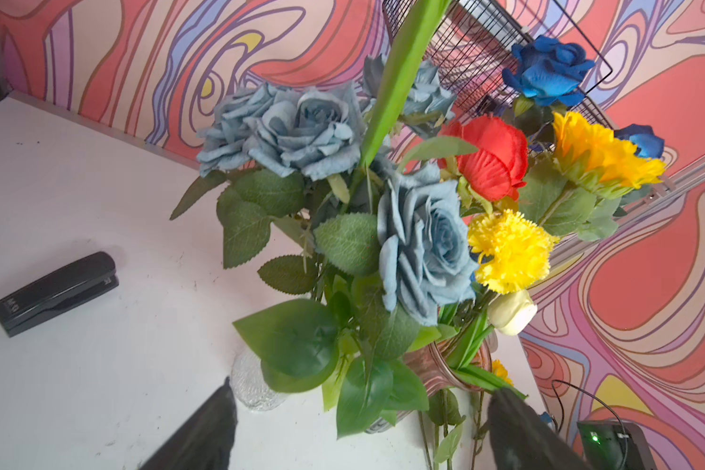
> For the next grasp on the ruffled yellow flower at column 599, row 162, shift left or shift right?
(A) right
(B) left
(A)
> How far forward, along the gripper's axis, is the ruffled yellow flower at column 599, row 162 from the tips of the jaws?
(A) 10.2 cm
(B) 15.9 cm
(B)
> How far do you have to raise or lower the gripper, in its own frame, to point straight at the ruffled yellow flower at column 599, row 162?
(A) up: 2.2 cm
(B) down: 2.2 cm
(A)
